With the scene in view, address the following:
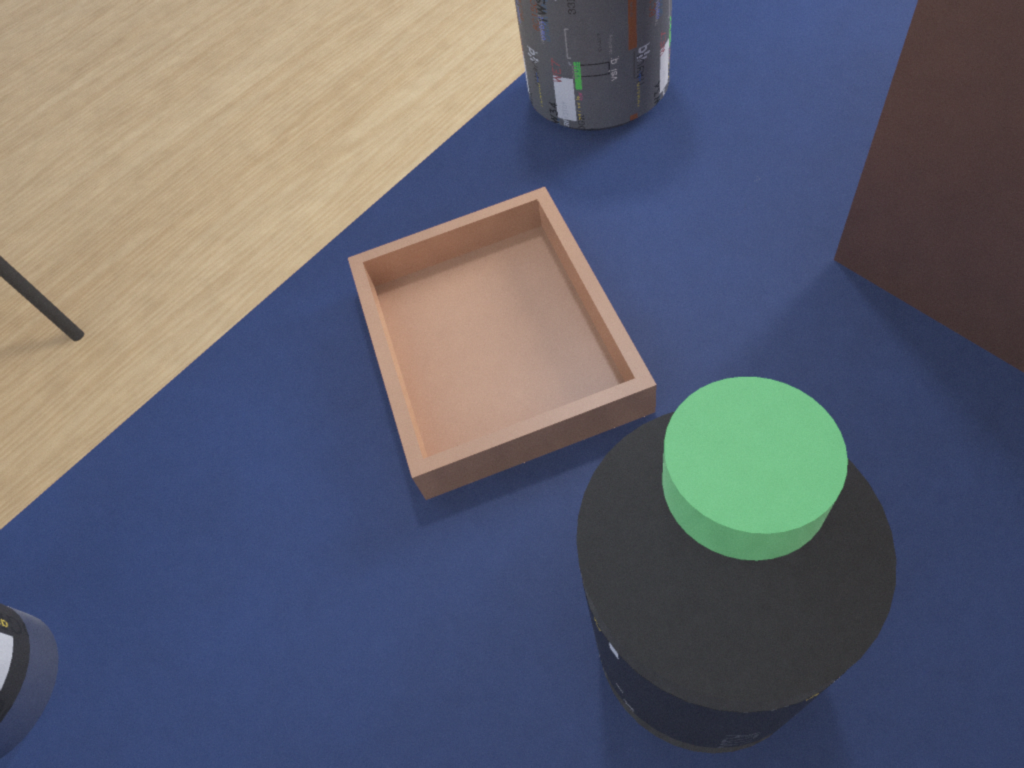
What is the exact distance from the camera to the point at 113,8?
2327 mm

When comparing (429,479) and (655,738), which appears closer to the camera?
(655,738)

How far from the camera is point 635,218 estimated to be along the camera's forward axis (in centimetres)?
34.1

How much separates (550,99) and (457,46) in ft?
5.681

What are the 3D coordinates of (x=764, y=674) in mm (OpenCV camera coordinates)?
(48, 56, 138)

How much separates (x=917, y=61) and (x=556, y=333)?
0.517 feet

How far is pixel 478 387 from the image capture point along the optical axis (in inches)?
11.78

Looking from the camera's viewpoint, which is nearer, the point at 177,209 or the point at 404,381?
the point at 404,381

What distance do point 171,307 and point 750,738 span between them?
159.9cm

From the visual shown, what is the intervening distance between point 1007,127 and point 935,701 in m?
0.175

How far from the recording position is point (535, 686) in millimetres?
236

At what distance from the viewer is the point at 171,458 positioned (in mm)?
307

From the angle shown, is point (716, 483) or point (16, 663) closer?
point (716, 483)

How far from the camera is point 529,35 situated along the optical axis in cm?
34.6

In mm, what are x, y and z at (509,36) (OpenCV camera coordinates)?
(-7, -920, 1905)

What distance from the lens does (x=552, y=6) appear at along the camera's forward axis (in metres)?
0.322

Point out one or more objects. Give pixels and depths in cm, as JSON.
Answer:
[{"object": "bottle", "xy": [732, 564], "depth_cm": 13.0}]

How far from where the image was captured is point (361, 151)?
68.53 inches
